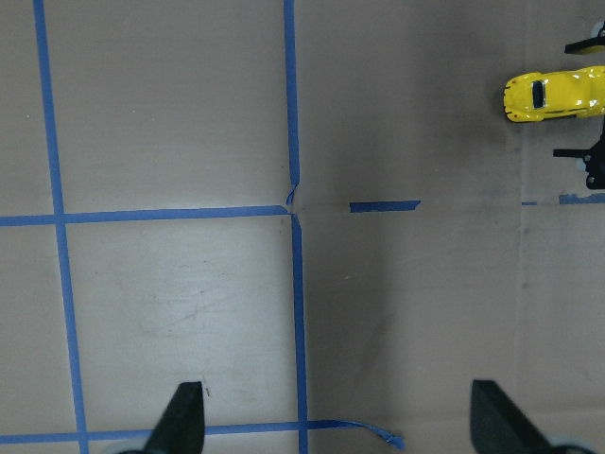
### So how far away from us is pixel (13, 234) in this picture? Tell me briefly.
Looks like 44.8 centimetres.

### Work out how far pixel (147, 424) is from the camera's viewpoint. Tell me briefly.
48.1 centimetres.

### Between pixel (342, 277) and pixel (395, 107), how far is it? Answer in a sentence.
The distance is about 18.5 centimetres.

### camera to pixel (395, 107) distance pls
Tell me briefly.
44.7 centimetres or so.

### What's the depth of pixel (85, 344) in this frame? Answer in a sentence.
Pixel (85, 344) sits about 46.6 centimetres away.

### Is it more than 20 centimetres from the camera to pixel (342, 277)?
yes

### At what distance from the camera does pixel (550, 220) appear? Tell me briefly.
Estimated at 46.8 centimetres.

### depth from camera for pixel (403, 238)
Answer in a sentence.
I'd say 46.4 centimetres.

